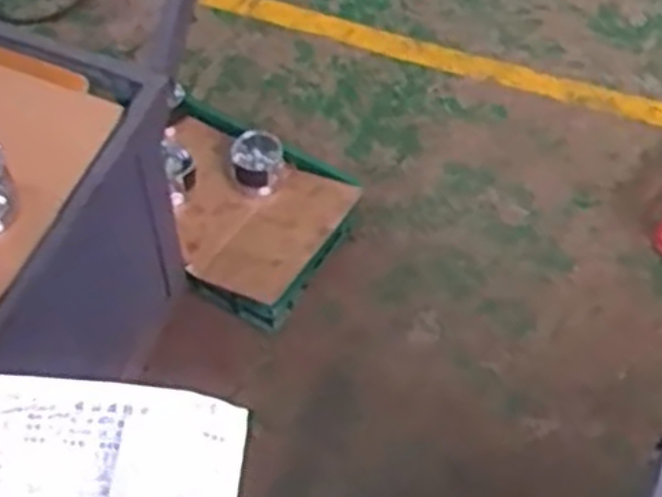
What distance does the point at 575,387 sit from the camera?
163.2 centimetres

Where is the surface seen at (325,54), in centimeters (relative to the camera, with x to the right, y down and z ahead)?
(-1.2, -41.8, 203.8)

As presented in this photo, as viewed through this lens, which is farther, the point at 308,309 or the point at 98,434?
the point at 308,309

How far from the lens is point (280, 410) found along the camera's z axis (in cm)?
158.8

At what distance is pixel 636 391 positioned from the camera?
1.613m

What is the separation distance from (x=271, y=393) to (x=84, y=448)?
1143 mm

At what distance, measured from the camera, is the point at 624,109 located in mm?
1955

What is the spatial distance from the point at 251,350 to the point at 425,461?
0.351 meters

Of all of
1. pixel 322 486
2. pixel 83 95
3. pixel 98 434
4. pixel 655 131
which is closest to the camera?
pixel 98 434

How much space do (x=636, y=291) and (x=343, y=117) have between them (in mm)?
683

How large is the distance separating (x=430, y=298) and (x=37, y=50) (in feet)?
2.863

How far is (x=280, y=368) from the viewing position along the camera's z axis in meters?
1.620

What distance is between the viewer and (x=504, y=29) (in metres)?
2.082

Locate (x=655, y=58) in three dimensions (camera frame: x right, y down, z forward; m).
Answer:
(0.694, -0.406, 2.044)

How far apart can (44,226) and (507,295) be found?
991mm

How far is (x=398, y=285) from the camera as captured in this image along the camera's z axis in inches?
66.68

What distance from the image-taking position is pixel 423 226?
5.912 feet

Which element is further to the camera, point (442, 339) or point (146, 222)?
point (442, 339)

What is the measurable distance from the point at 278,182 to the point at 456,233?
361 millimetres

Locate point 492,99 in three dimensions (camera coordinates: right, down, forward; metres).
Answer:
(0.334, -0.309, 1.978)

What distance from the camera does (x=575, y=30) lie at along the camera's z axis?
204.1cm

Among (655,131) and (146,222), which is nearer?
(146,222)

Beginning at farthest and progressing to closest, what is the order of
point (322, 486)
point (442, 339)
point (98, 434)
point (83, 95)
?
point (442, 339) > point (322, 486) > point (83, 95) > point (98, 434)
